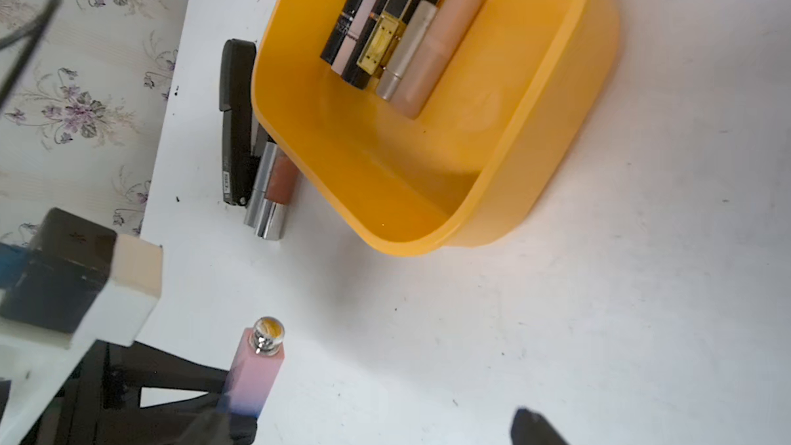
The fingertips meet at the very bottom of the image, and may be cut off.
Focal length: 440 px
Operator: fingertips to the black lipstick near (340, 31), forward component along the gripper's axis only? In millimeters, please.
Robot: 306 millimeters.
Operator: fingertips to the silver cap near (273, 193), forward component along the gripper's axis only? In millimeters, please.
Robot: 283 millimeters.
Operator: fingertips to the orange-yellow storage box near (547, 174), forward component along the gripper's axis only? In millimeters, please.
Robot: 129 millimeters.
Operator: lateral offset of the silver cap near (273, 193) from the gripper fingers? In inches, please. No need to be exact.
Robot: Left by 3 inches.
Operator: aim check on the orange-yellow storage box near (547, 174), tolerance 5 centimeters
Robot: No.
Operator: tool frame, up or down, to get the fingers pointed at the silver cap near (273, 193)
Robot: Down.
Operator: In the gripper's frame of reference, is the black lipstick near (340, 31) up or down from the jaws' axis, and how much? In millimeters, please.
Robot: Up by 32 millimeters.
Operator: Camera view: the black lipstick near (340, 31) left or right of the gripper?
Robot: Left.
